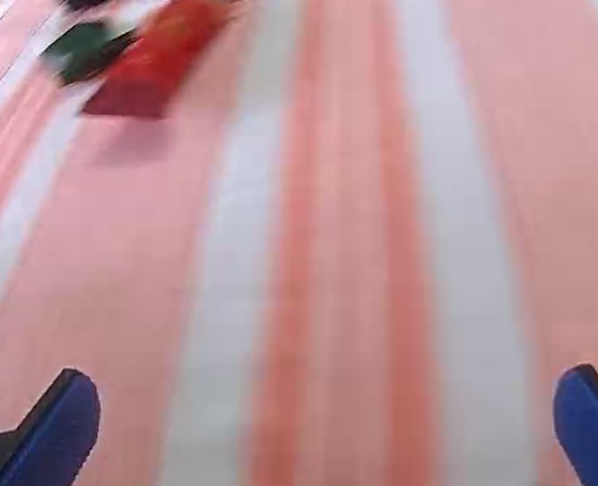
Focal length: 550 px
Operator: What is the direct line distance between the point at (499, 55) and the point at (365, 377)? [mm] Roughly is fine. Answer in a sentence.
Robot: The point at (365, 377) lies at a distance from the point at (499, 55) of about 171 mm.
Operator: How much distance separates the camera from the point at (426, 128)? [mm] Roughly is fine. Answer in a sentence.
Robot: The point at (426, 128) appears at a camera distance of 214 mm.
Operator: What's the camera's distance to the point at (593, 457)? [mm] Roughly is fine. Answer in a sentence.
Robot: From the viewpoint of this photo, the point at (593, 457) is 87 mm away.
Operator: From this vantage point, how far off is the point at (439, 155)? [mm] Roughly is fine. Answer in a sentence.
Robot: The estimated depth of the point at (439, 155) from the camera is 203 mm.
